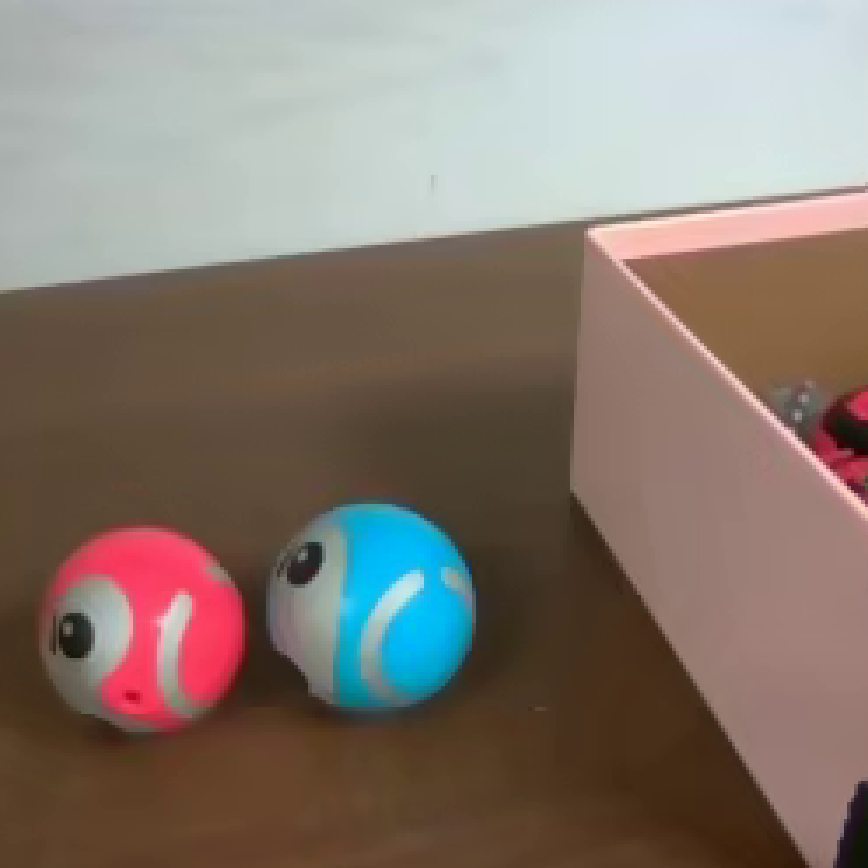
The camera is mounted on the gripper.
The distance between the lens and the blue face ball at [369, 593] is 30.0 centimeters.
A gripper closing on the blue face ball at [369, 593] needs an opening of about 5.7 centimeters.
